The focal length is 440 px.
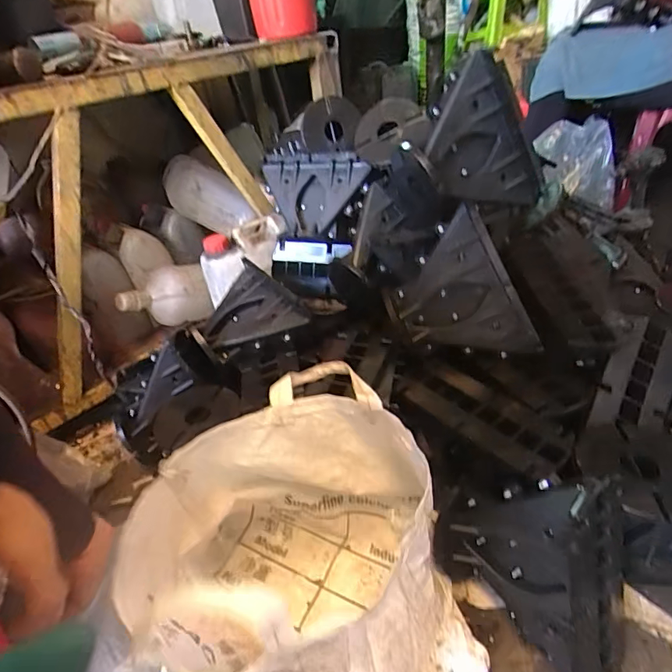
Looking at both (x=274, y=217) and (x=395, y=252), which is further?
(x=274, y=217)

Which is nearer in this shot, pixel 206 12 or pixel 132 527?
pixel 132 527

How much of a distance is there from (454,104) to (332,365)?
391mm

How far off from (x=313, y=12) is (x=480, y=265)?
75.5 centimetres

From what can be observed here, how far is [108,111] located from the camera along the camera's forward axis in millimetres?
1093

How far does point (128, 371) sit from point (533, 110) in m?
1.426

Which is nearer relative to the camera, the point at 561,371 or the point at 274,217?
the point at 561,371

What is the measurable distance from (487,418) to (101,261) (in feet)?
2.484

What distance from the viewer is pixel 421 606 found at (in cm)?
44.2

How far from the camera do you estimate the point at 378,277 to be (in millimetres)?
687

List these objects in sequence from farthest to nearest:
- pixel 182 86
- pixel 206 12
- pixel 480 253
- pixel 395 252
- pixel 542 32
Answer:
1. pixel 542 32
2. pixel 206 12
3. pixel 182 86
4. pixel 395 252
5. pixel 480 253

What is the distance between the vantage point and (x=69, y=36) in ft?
2.659

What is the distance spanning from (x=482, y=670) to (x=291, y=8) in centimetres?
121.2

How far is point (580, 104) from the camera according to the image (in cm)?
135.8

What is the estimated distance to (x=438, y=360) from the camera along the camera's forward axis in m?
0.623

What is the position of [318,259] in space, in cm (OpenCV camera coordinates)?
(-3.1, -13.4, 78.1)

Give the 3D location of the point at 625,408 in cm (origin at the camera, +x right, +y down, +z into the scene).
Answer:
(35.9, 8.9, 54.8)

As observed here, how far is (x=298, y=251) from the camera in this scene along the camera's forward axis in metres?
0.798

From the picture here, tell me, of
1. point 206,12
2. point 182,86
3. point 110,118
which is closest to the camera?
point 182,86

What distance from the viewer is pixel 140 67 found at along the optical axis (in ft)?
2.197

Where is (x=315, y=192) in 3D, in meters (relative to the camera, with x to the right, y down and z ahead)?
(-0.038, -0.263, 0.813)

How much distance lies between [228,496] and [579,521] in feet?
1.176

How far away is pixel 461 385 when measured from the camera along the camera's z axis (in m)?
0.590
